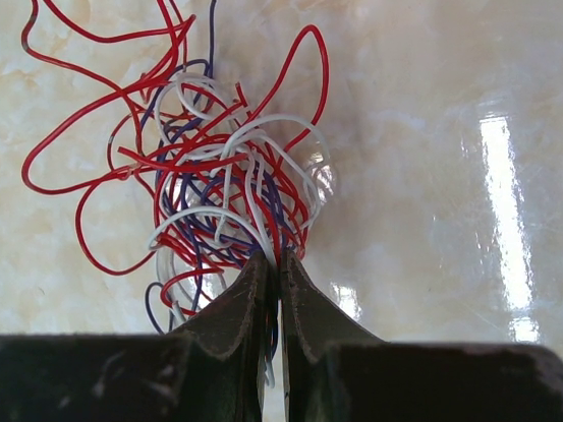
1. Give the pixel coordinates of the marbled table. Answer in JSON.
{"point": [469, 79]}
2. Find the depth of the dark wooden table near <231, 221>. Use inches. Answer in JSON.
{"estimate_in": null}
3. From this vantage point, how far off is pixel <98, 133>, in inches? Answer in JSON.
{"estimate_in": 8.7}
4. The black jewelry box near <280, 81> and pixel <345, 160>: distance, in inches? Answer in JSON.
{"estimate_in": null}
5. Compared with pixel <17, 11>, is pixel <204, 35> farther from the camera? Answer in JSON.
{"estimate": false}
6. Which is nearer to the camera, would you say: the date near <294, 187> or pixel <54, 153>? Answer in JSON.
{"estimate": null}
